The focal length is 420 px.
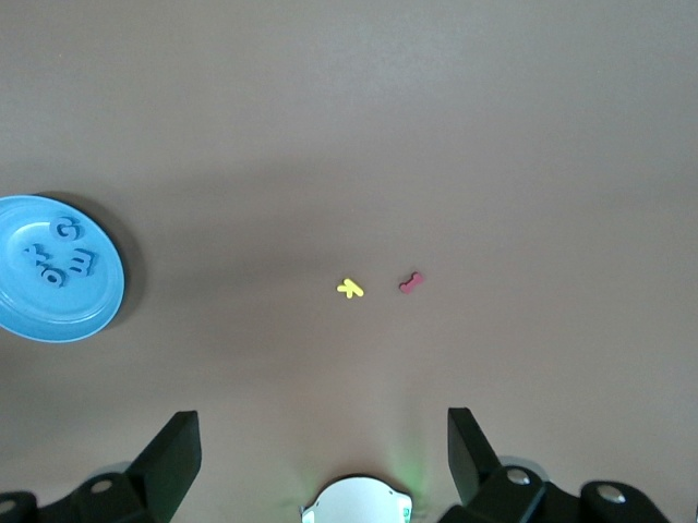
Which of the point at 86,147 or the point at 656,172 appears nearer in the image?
the point at 86,147

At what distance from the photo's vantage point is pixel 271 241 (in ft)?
1.829

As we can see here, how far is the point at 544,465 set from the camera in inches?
28.63

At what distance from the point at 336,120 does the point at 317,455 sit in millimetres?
520

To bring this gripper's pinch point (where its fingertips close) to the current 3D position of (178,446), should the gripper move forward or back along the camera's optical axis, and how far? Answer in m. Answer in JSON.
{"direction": "back", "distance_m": 0.034}

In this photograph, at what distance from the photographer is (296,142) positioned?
1.697 ft

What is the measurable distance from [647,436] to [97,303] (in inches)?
35.32

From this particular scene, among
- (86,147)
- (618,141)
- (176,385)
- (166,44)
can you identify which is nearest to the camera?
(166,44)

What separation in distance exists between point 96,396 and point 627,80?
84.2 centimetres

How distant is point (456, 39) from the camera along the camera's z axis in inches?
19.23

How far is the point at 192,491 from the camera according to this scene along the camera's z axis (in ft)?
2.284

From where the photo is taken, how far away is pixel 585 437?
712 mm

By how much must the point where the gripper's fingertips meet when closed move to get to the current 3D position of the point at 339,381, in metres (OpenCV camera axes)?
(-0.007, 0.120, 0.476)

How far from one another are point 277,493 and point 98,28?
71.0 cm

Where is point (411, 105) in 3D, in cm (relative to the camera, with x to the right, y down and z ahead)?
(7.3, -19.2, 51.1)

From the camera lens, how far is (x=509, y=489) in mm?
99

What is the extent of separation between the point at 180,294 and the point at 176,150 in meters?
0.192

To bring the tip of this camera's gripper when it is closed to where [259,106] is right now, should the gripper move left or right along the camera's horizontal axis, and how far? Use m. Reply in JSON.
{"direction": "left", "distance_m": 0.099}

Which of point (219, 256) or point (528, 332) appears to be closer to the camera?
point (219, 256)

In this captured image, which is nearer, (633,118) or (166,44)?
(166,44)

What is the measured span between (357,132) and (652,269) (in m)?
0.474

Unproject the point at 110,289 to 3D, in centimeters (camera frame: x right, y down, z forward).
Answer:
(-31.6, 3.4, 55.1)

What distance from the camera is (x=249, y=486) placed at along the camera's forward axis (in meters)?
0.699

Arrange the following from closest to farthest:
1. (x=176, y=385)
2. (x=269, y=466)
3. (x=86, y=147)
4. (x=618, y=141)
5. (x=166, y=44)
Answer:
(x=166, y=44), (x=86, y=147), (x=618, y=141), (x=176, y=385), (x=269, y=466)

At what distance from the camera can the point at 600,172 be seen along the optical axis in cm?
55.4

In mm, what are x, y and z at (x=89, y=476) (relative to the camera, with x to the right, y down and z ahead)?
(-421, 344, 672)

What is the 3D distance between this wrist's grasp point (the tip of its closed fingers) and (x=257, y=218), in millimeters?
415
